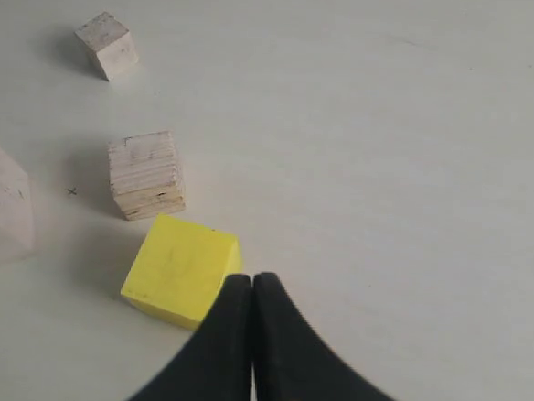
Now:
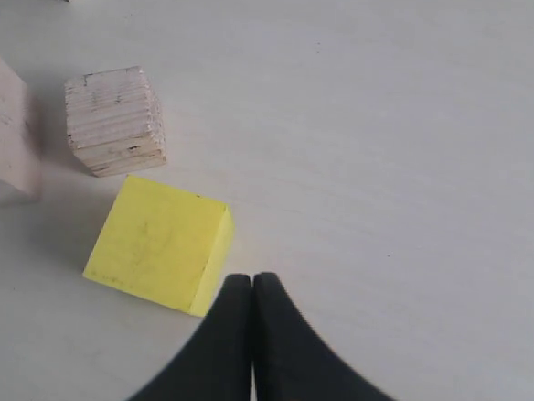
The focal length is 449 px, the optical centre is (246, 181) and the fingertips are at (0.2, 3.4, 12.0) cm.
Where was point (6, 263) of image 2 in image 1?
[51, 293]
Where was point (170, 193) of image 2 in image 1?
[191, 226]
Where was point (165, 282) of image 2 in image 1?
[187, 297]
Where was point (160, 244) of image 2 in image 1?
[183, 268]
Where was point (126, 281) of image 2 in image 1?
[155, 297]
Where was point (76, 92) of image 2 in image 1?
[117, 151]
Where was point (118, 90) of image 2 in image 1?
[151, 149]
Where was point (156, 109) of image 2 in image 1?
[178, 165]
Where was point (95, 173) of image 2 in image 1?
[127, 217]
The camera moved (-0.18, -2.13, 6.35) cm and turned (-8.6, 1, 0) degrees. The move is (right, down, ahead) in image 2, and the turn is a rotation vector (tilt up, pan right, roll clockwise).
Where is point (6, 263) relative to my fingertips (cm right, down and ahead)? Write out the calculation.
Same point in image 1: (51, 293)
Lens distortion: small
Corrected for the turn = (51, 293) rotated by (8.6, -1, 0) degrees = (47, 224)
Shift in x = 47 − 6 = 41 px
Pixels from centre = 47 − 246 = -199 px
Depth = (focal length × move right − pixels from centre × move ahead) ÷ shift = (449 × (-0.18) − (-199) × 6.35) ÷ 41 = (-80.82 − (-1263.65)) ÷ 41 = 1182.83 ÷ 41 = 28.8 cm
Right of the camera ≈ -15.2 cm
Down from the camera ≈ 5.2 cm
Offset = (right, down, depth) − fingertips = (-15.2, 5.2, 28.8) − (0.2, 3.4, 12.0) = (-15.4, 1.8, 16.8) cm
Between the fingers? no
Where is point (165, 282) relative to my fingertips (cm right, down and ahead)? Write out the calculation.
Same point in image 1: (187, 297)
Lens distortion: small
Corrected for the turn = (187, 297) rotated by (8.6, -1, 0) degrees = (181, 227)
Shift in y = 227 − 282 = -55 px
Pixels from centre = 227 − 181 = 46 px
Depth = (focal length × move down − pixels from centre × move ahead) ÷ shift = (449 × (-2.13) − 46 × 6.35) ÷ (-55) = (-956.37 − 292.1) ÷ (-55) = -1248.47 ÷ (-55) = 22.7 cm
Right of the camera = (x − centre x) × depth ÷ focal length = (165 − 246) × 22.7 ÷ 449 = -4.1 cm
Down from the camera = (y − centre y) × depth ÷ focal length = (282 − 181) × 22.7 ÷ 449 = 5.1 cm
Offset = (right, down, depth) − fingertips = (-4.1, 5.1, 22.7) − (0.2, 3.4, 12.0) = (-4.3, 1.7, 10.7) cm
Between the fingers? no
